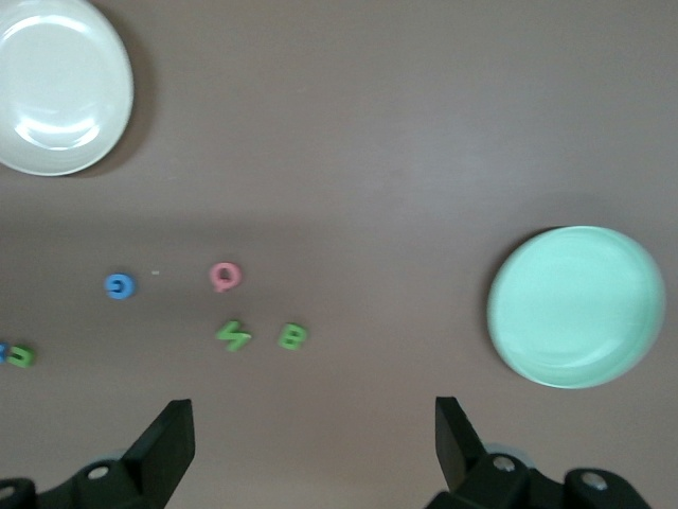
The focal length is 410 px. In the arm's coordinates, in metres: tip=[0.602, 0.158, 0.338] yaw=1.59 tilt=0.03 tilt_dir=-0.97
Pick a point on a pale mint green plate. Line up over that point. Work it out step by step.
Pale mint green plate: at (575, 308)
Going straight down, the gripper lands at: (336, 269)
Offset right in the image ≈ 0.293 m
Offset up in the image ≈ -0.052 m
Image right, in the arm's axes = (cos(yaw), sin(yaw)) = (cos(1.59), sin(1.59)) = (-0.019, 1.000)
Image up, in the arm's axes = (-sin(yaw), cos(yaw)) = (-1.000, -0.019)
Move = offset right × image right + offset up × image up = 0.293 × (-0.019, 1.000) + (-0.052) × (-1.000, -0.019) = (0.046, 0.294) m
Target = tip + move = (0.602, 0.158) + (0.046, 0.294) = (0.648, 0.452) m
Distance to move = √(0.046² + 0.294²) = 0.298 m
Already lined up (within 0.02 m)? 0.298 ≥ 0.02, so no
